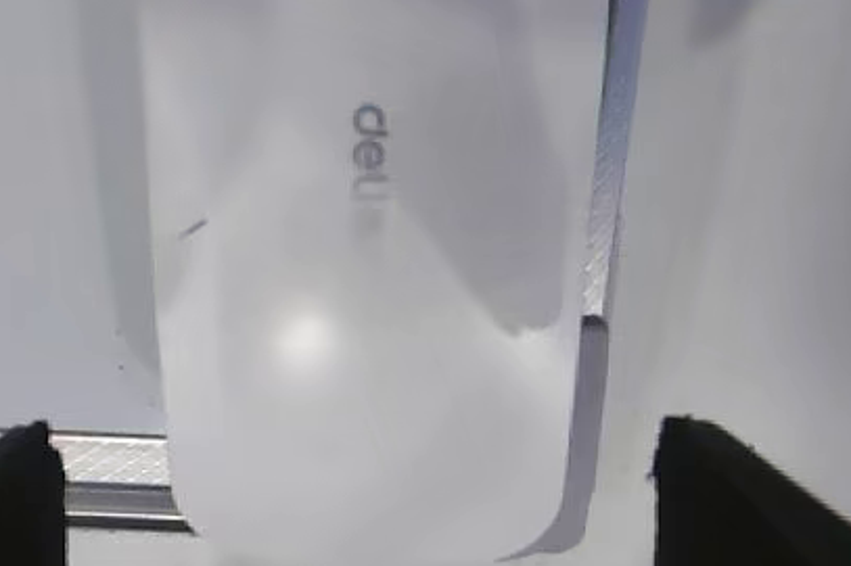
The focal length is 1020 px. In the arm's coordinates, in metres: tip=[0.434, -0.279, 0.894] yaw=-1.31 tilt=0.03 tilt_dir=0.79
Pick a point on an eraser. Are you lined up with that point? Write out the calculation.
Eraser: pixel (360, 289)
Spot straight below the gripper: (353, 315)
Offset right in the image: about 0.001 m
Offset up in the image: about 0.004 m
Image right, in the arm's axes = (cos(yaw), sin(yaw)) = (cos(-1.31), sin(-1.31)) = (0.258, -0.966)
Image up, in the arm's axes = (-sin(yaw), cos(yaw)) = (0.966, 0.258)
Move = offset right * image right + offset up * image up = 0.001 * (0.258, -0.966) + 0.004 * (0.966, 0.258) = (0.004, 0.000) m
New position = tip + move = (0.434, -0.279) + (0.004, 0.000) = (0.438, -0.279) m
Length of the move = sqrt(0.004^2 + 0.000^2) = 0.004 m
Lined up (within 0.02 m)? 0.004 < 0.02, so yes
